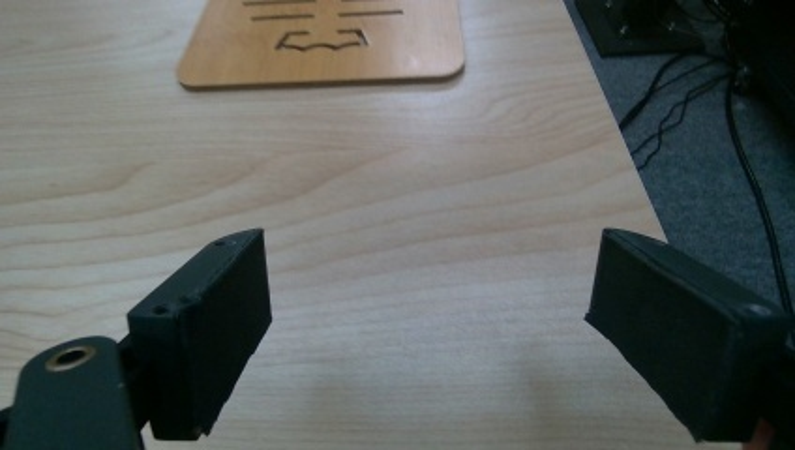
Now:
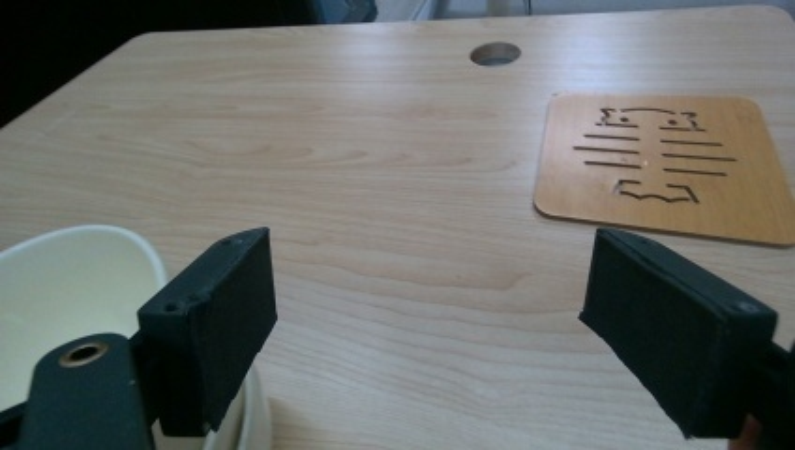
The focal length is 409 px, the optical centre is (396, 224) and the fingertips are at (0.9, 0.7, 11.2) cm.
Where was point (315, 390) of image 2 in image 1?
out of view
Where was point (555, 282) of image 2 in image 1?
[183, 166]
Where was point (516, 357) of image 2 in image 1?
[105, 273]
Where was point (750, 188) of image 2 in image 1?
[424, 23]
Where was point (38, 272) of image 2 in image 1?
out of view
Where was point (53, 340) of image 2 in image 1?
out of view
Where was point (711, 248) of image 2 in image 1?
[373, 94]
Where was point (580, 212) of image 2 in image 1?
[230, 77]
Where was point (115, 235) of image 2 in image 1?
out of view
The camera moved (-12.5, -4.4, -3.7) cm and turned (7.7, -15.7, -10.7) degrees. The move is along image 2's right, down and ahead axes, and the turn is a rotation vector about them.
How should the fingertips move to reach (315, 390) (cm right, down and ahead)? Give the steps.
Same point in image 1: out of view, so can't triangulate
Depth ~ 20.8 cm
Right of the camera = (x - centre x) * depth / focal length = (315 - 396) * 20.8 / 409 = -4.1 cm
Down from the camera = (y - centre y) * depth / focal length = (390 - 224) * 20.8 / 409 = 8.4 cm
From the fingertips = (right, down, depth) - fingertips = (-4.1, 8.4, 20.8) - (0.9, 0.7, 11.2) = (-5.0, 7.7, 9.6) cm
Is that point where the fingertips would close? no
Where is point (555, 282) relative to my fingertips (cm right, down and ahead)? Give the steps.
Same point in image 1: (183, 166)
Lens distortion: small
With the camera's turn undone = (183, 166) rotated by (-7.7, 15.7, 10.7) degrees = (320, 199)
Disparity in x = 320 - 555 = -235 px
Pixels from centre = 320 - 396 = -76 px
Depth = (focal length * move right - pixels from centre * move ahead) / disparity = (409 * (-12.5) - (-76) * (-3.7)) / (-235) = (-5112.5 - 281.2) / (-235) = -5393.7 / (-235) = 23.0 cm
Right of the camera = (x - centre x) * depth / focal length = (555 - 396) * 23.0 / 409 = 8.9 cm
Down from the camera = (y - centre y) * depth / focal length = (282 - 224) * 23.0 / 409 = 3.3 cm
From the fingertips = (right, down, depth) - fingertips = (8.9, 3.3, 23.0) - (0.9, 0.7, 11.2) = (8.0, 2.6, 11.8) cm
Is that point where the fingertips would close? no
